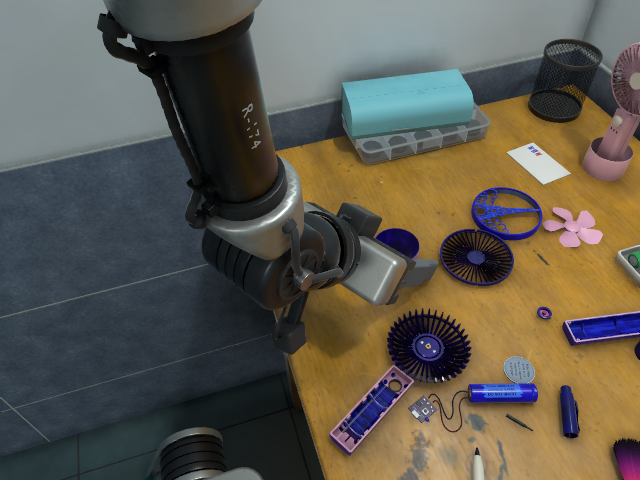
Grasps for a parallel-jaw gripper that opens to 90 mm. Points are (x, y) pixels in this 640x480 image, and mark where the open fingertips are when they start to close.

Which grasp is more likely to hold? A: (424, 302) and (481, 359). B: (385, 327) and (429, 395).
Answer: B

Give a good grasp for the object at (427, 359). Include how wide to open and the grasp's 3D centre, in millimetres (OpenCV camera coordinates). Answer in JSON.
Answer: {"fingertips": [[374, 339], [433, 399]], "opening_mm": 89, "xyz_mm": [88, 135, 556]}

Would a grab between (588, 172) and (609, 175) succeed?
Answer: No

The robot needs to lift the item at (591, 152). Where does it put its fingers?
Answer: [[577, 155], [611, 185]]

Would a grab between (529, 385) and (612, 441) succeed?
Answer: No

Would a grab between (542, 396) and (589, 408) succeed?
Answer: Yes

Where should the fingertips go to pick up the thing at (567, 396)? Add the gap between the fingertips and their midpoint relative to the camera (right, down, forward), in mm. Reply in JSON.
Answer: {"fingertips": [[547, 409], [589, 416]], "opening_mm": 39, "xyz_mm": [245, 170, 520]}

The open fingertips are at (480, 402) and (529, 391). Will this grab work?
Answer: No

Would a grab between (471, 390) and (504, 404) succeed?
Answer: No

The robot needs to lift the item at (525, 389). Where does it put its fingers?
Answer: [[489, 379], [497, 414]]

